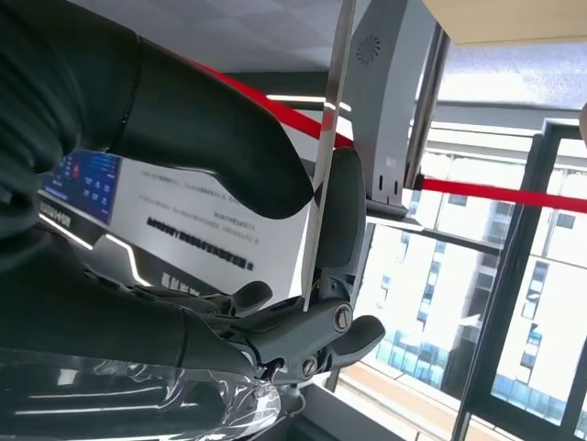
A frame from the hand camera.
Prompt: Camera distance of point <546, 152>?
A: 6.0 meters
B: 2.9 meters
Response: B

Prompt: which is nearer, point <520, 344> or point <377, 210>
A: point <520, 344>
B: point <377, 210>
Response: B

Prompt: how far point <503, 309> from point <377, 210>
A: 6.7 meters
B: 3.9 meters
C: 2.2 meters
Response: C

